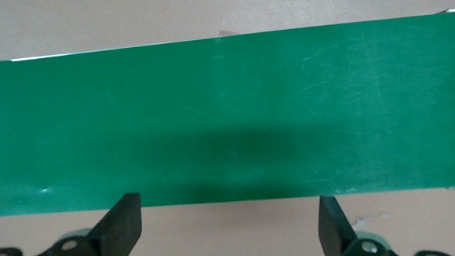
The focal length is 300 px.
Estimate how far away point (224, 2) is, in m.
0.33
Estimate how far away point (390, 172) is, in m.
0.26
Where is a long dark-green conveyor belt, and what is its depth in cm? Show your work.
Location: (382, 104)
Edge pixels: (245, 35), (256, 197)
Size in the image = √((256 − 245)² + (197 − 35)²) = 162 px
Physical size ≈ 14.5 cm
Distance from the camera = focal length × physical size / size in the image = 300 × 14.5 / 162 = 26.9 cm
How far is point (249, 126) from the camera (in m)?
0.27
